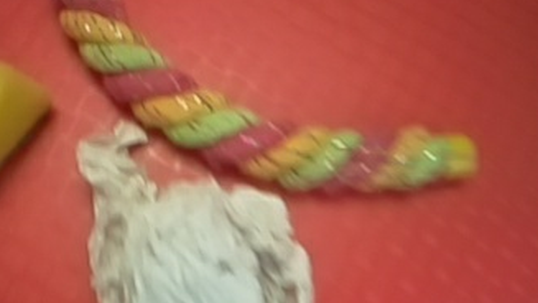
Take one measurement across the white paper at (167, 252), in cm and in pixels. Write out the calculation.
Actual size: about 5.3 cm
Opposite edges: (88, 261), (294, 238)
Apparent size = sqrt((294 - 88)^2 + (261 - 238)^2) = 207 px
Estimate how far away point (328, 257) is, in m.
0.16
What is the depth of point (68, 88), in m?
0.16
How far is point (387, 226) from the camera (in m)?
0.17
